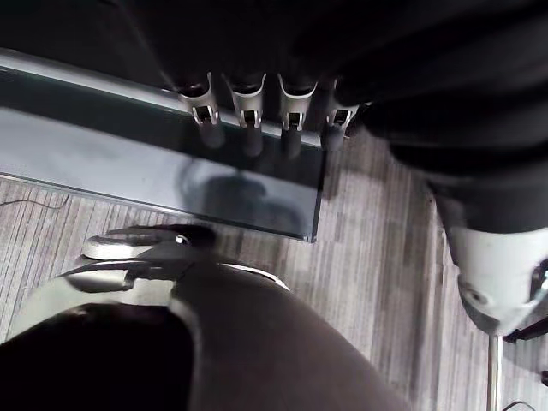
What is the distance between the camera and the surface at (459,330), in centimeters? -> Roughly 85.9 centimeters from the viewpoint.
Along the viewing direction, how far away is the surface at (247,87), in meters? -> The surface at (247,87) sits about 0.122 meters away.
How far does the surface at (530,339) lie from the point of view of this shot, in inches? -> That's 33.6 inches.
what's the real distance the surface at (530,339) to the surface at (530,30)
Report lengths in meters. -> It comes to 1.213 meters.
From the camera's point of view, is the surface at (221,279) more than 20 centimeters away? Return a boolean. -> False
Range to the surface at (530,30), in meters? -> About 0.044 meters from the camera.
